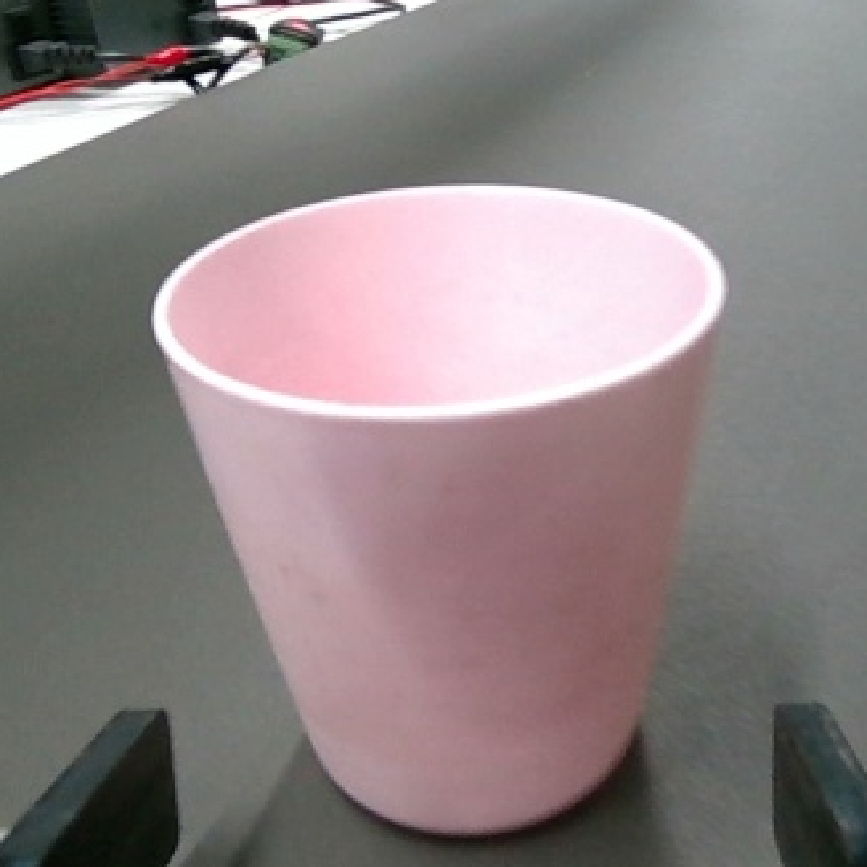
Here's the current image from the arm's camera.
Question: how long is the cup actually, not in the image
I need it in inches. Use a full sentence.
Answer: The span of the cup along its longest direction is 3.9 in.

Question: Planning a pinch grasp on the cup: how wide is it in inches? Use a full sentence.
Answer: The cup measures 2.5 in across.

